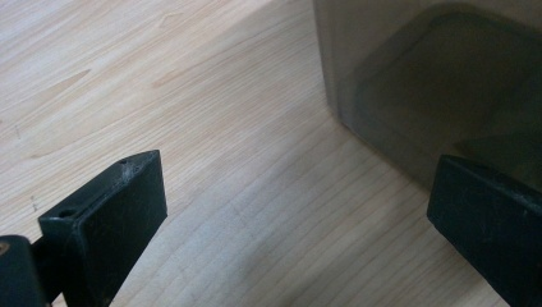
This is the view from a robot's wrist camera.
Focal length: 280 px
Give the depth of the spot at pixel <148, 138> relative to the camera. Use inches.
About 6.8 in.
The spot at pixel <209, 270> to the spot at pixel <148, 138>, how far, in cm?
About 9.0 cm.
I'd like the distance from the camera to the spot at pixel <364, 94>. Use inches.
About 4.4 in.
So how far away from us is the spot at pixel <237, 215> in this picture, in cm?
About 14.2 cm.
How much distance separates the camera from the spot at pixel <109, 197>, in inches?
About 2.6 in.
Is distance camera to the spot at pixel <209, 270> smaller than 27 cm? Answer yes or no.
Yes.
